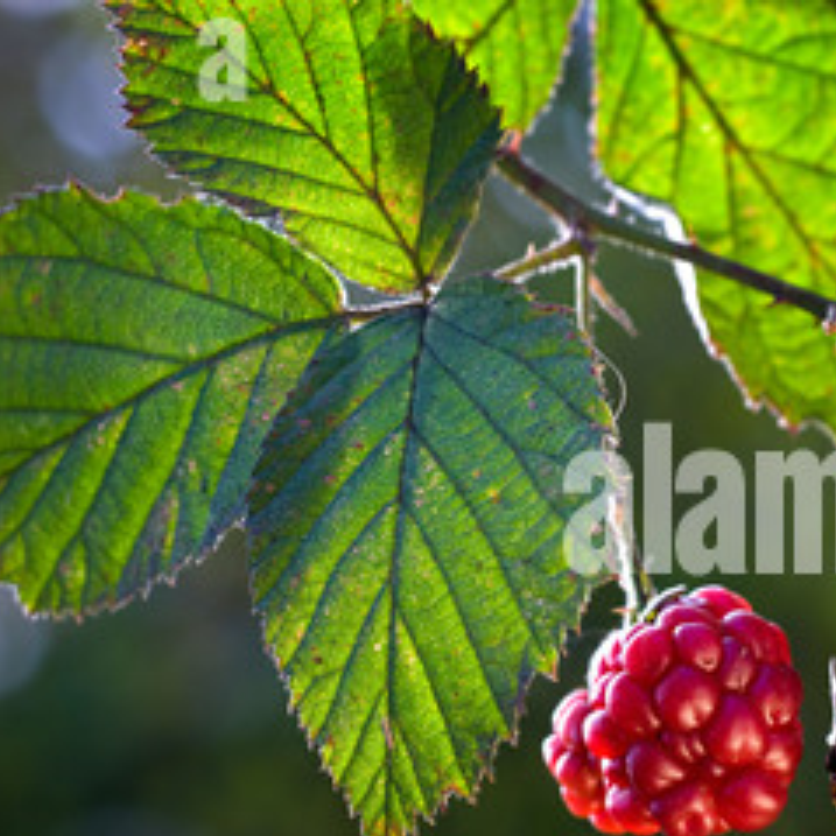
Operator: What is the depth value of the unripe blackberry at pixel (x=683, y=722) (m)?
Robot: 0.167 m.
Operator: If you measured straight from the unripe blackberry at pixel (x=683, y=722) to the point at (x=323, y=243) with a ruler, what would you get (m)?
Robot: 0.045 m.
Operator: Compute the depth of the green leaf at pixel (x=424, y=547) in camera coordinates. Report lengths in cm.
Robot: 15.9 cm.
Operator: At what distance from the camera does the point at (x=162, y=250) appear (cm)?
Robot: 16.1 cm.
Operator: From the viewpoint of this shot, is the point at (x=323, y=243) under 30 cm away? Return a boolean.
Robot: True
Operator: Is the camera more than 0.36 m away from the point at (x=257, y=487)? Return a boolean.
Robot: False
